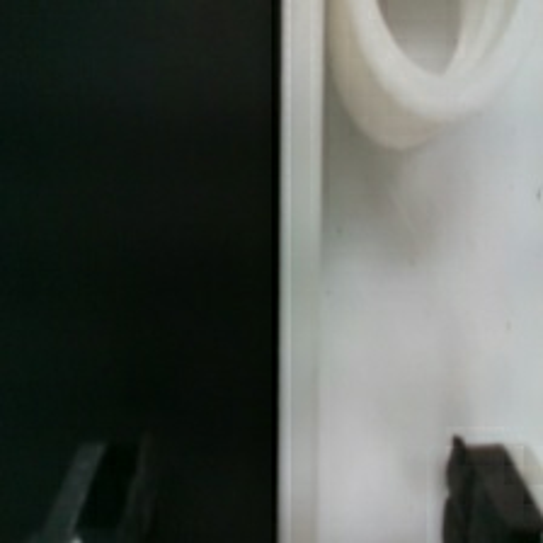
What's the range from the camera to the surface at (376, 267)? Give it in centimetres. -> About 8.8 centimeters
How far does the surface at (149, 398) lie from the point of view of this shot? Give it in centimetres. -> About 10.1 centimeters
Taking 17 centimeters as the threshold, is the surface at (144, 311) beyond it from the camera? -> No
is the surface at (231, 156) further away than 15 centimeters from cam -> No
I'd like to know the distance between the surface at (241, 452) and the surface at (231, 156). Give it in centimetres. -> About 4.5 centimeters
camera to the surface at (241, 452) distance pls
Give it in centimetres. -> About 10.4 centimeters
